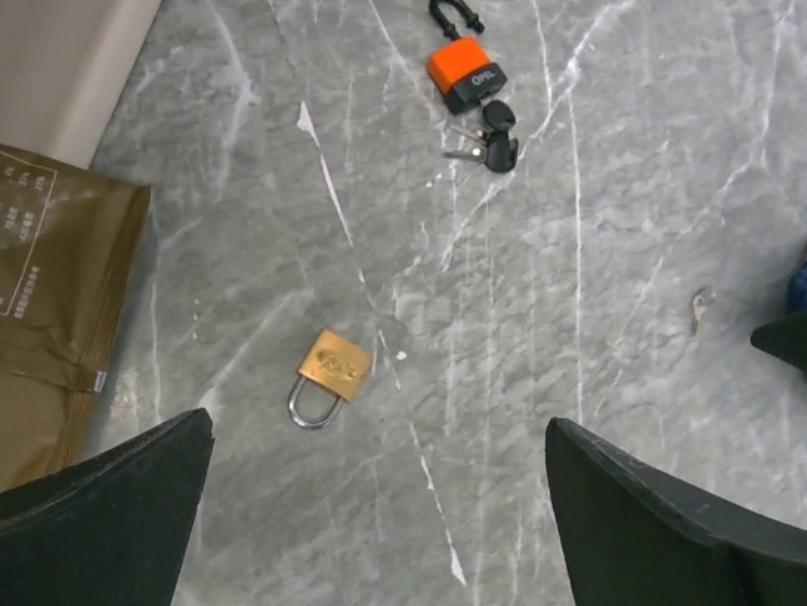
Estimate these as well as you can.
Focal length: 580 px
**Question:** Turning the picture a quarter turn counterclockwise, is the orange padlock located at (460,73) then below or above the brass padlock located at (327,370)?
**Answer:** above

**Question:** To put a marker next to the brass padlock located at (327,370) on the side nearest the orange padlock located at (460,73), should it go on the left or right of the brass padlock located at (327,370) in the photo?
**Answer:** right

